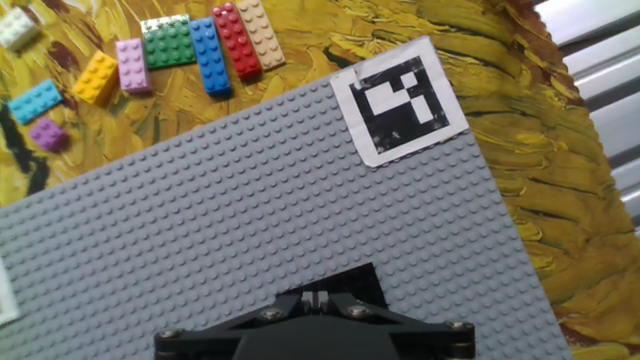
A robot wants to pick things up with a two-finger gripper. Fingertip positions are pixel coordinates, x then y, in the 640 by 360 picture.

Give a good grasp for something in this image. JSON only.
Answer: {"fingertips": [[29, 116], [72, 154]]}

